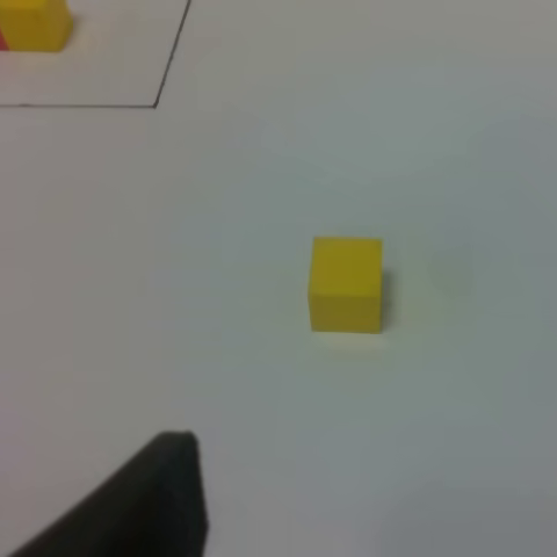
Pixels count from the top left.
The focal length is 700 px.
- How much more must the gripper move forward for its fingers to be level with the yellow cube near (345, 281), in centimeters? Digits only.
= 25.5
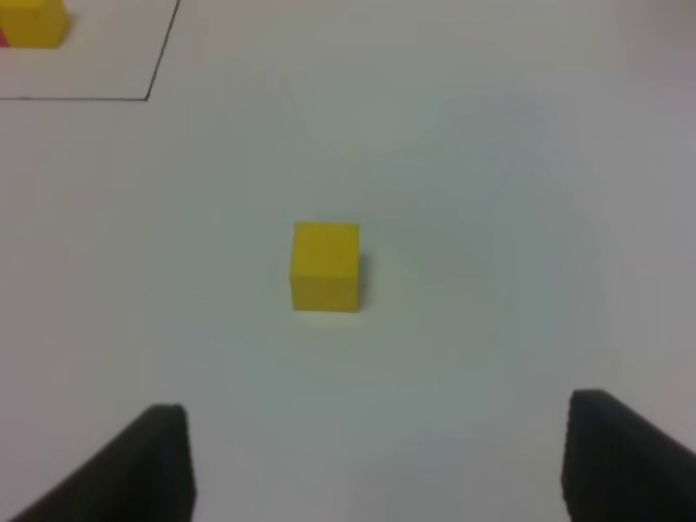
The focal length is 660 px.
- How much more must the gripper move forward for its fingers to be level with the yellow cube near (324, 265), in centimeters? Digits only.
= 25.3
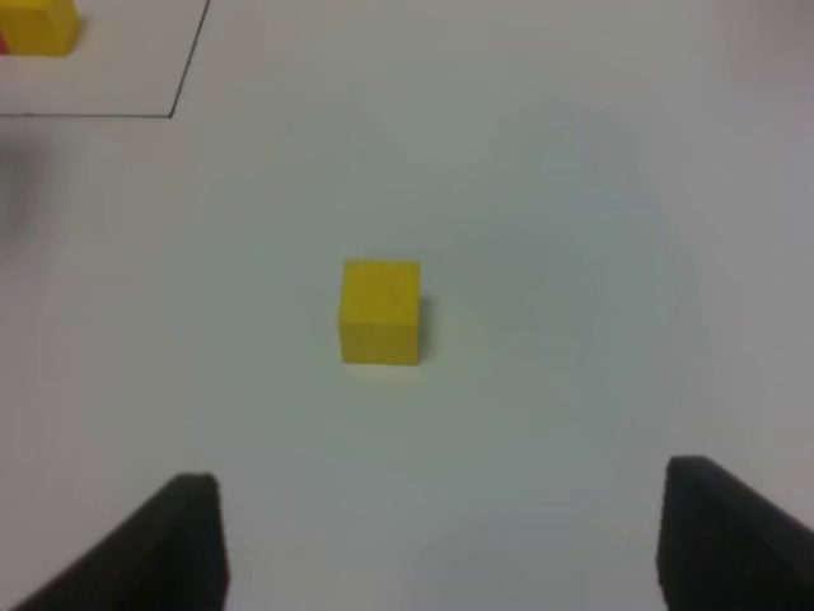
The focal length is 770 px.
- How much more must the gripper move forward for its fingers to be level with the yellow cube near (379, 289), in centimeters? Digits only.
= 26.5
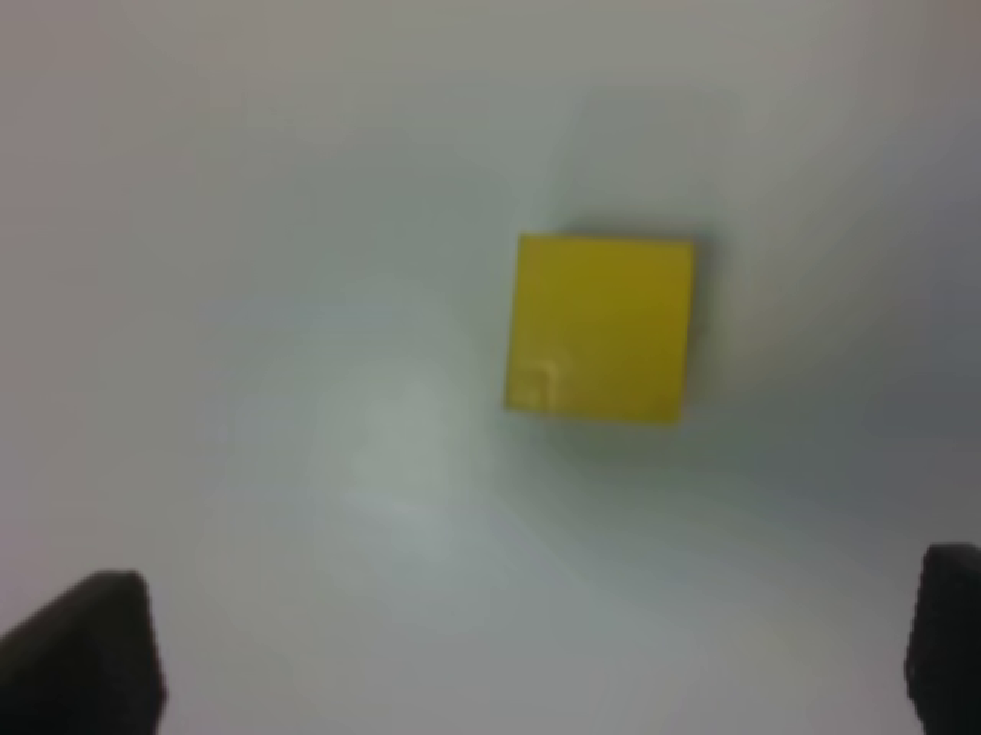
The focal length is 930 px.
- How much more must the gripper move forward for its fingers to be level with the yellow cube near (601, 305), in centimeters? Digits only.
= 9.8
